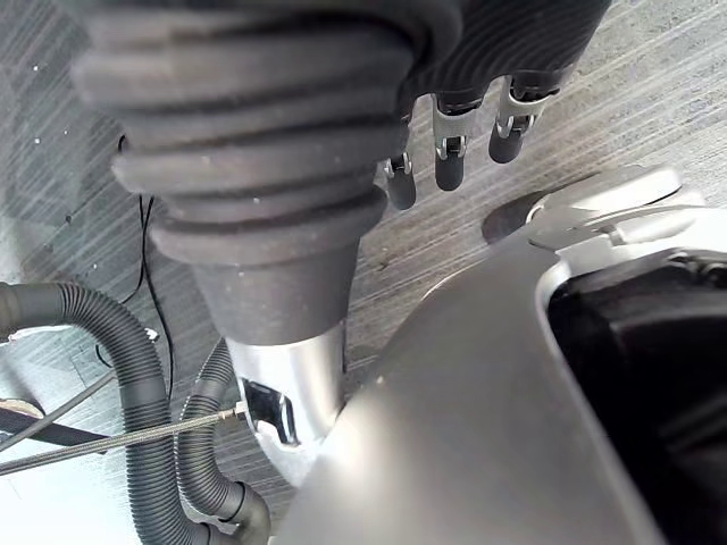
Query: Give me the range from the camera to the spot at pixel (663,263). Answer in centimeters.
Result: 7.4 cm.
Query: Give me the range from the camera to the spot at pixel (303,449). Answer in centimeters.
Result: 7.2 cm.
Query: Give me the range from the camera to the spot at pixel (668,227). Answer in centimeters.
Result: 7.8 cm.
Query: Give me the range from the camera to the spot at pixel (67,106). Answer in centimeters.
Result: 82.3 cm.
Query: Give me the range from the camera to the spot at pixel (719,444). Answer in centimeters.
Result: 6.6 cm.
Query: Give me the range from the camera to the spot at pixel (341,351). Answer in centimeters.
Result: 7.4 cm.
